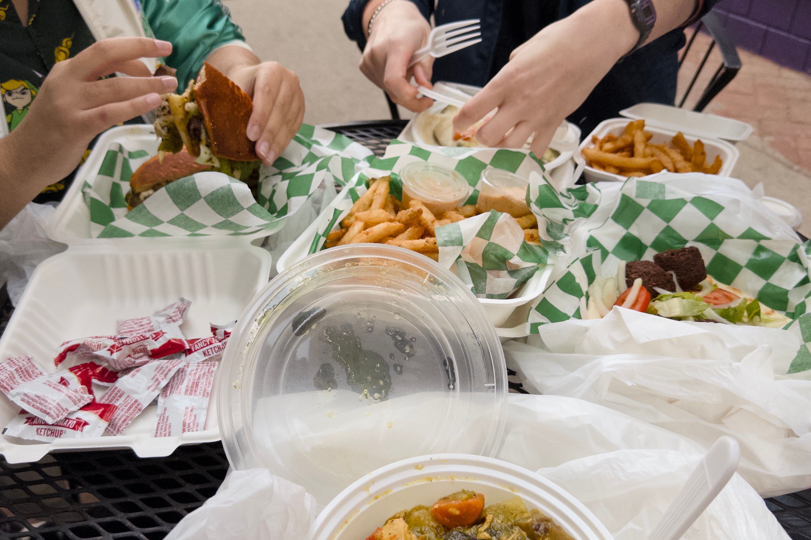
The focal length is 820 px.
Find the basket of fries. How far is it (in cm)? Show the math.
Position in the image: (418, 236)
Opposite edges: (321, 212), (551, 268)
Apparent span = √((551 − 321)² + (268 − 212)²) = 237 px
True span ≈ 17.8 cm
Depth = focal length × true span / apparent span = 820 × 17.8 / 237 = 61.6 cm
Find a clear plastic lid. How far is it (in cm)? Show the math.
Position in the image: (360, 370)
Opposite edges: (220, 398), (497, 340)
Apparent span = √((497 − 220)² + (398 − 340)²) = 283 px
True span ≈ 17.2 cm
Depth = focal length × true span / apparent span = 820 × 17.2 / 283 = 49.8 cm
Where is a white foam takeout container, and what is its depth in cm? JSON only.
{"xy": [95, 310], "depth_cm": 64.3}
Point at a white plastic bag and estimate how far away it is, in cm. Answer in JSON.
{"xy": [717, 394], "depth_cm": 51.7}
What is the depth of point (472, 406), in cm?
49.3
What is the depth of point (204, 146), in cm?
68.6
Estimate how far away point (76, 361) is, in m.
0.577
